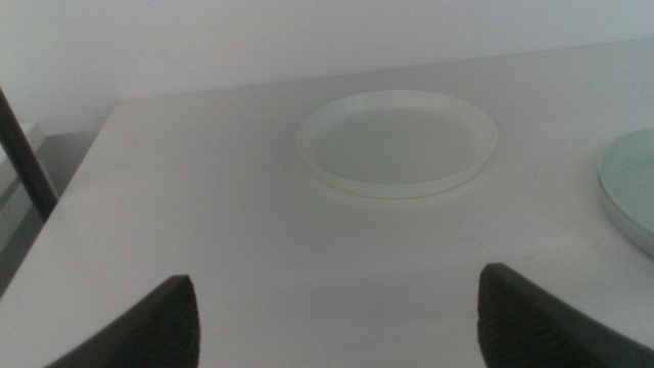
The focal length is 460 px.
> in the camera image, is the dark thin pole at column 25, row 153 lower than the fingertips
No
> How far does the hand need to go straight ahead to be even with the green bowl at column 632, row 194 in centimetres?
22.4 cm
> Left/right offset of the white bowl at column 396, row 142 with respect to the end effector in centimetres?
6.5 cm to the right
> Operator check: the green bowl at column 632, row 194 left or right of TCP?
Right
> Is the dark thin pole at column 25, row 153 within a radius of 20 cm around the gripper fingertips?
No
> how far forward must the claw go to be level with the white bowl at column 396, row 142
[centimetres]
33.5 cm
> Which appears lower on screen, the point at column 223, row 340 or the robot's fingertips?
The point at column 223, row 340
